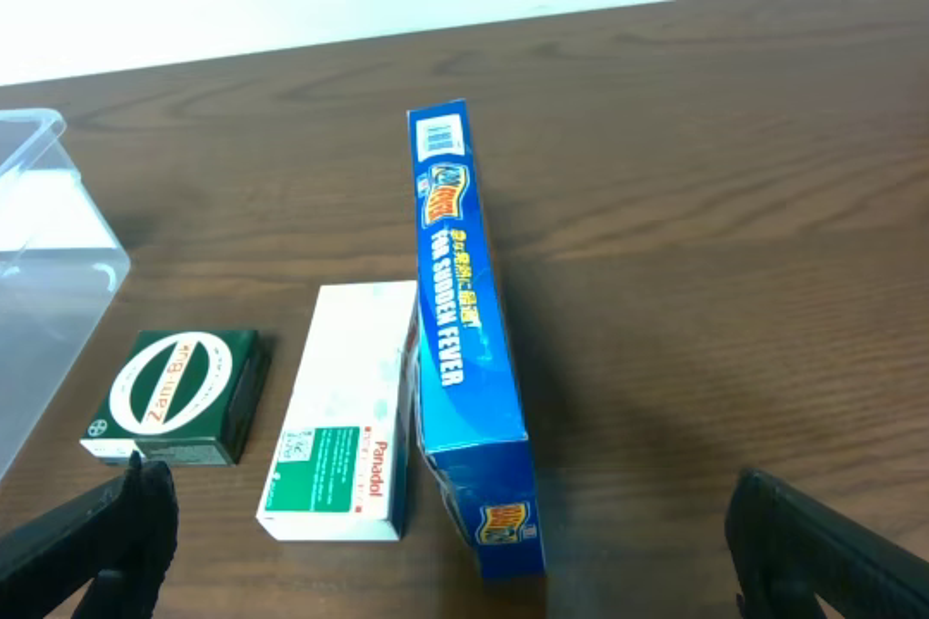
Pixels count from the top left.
Question: Are the gripper and the white-and-green box @ (336, 484) aligned to within 4.4 centimetres?
Answer: No.

Question: Which way is the container @ (18, 263) from the fingertips, left or right, and how far?
Answer: Left: 21.4 centimetres.

Question: What distance along the pointing axis separates the jaws from the white-and-green box @ (336, 484)?
Answer: 9.0 centimetres.

Question: Relative to the hand, does the green box @ (174, 415) fall on the left or right?
Answer: Left.

Question: In gripper-forward terms, how far away is the blue box @ (473, 435) from the tips?
Answer: 3.4 centimetres.

Question: How far does the arm still need to advance before the fingertips are even with the container @ (18, 263)?
Answer: 18.3 centimetres.

